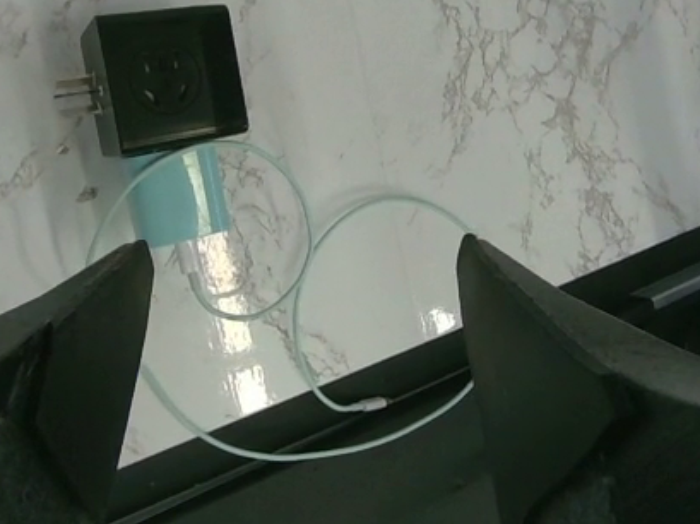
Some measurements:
Query: Do you know how far the fingertips are from the black adapter near [163, 79], in mm? Answer in JSON.
Result: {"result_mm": 160}
